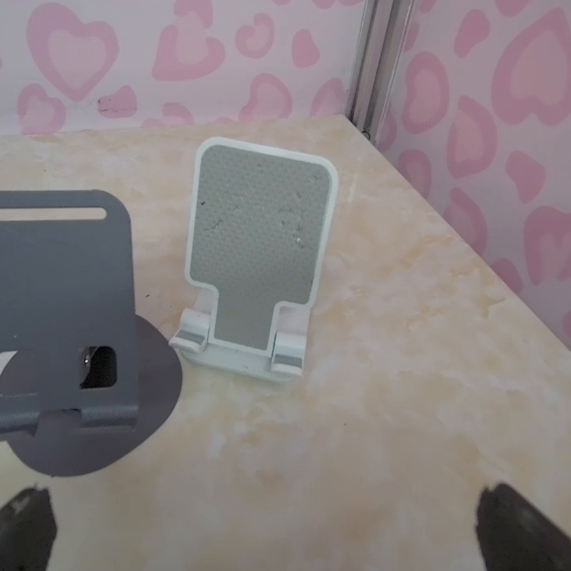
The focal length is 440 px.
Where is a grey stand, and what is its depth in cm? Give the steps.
Pixel: (77, 376)
Edges: (66, 191), (74, 475)
Span in pixels = √((74 − 66)² + (475 − 191)²) = 284 px
Actual span ≈ 11.4 cm
Distance = focal length × actual span / span in pixels = 440 × 11.4 / 284 = 17.7 cm
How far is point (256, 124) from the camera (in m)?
0.436
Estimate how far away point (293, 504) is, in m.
0.185
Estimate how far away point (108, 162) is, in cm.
36.3
